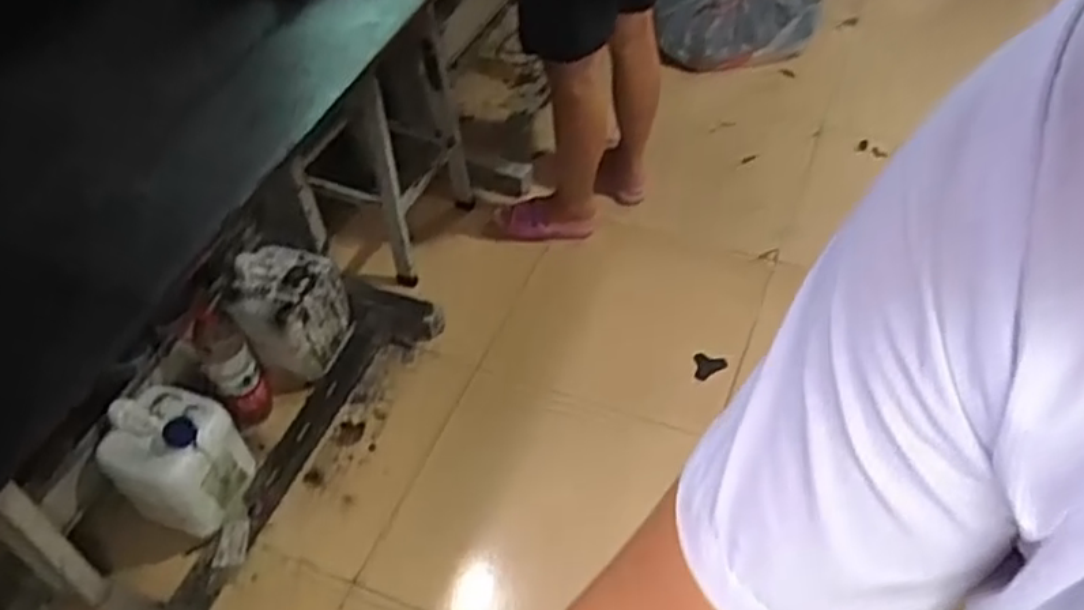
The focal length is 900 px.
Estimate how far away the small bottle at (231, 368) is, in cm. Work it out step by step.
Opposite edges: (200, 313), (262, 421)
Actual span ≈ 23.7 cm
Apparent span = √((262 - 200)² + (421 - 313)²) = 125 px
Distance from the camera = focal length × actual span / apparent span = 900 × 23.7 / 125 = 170.6 cm
